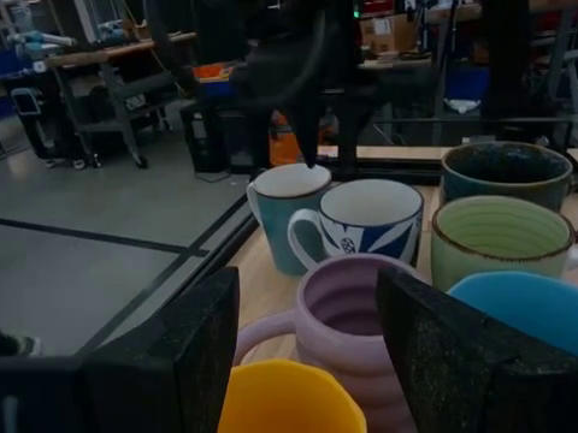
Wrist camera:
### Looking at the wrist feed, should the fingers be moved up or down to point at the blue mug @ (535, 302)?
Down, in the camera frame.

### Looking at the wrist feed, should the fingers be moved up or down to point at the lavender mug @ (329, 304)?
Down, in the camera frame.

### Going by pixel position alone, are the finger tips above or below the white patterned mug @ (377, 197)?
The finger tips appear below the white patterned mug @ (377, 197) in the image.

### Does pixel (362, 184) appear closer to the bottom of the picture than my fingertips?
No.

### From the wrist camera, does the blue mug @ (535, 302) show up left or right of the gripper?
Should be right.

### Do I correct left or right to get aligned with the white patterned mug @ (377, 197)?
From what I can see, right.

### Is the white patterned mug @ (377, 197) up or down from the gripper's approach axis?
Move the gripper down.

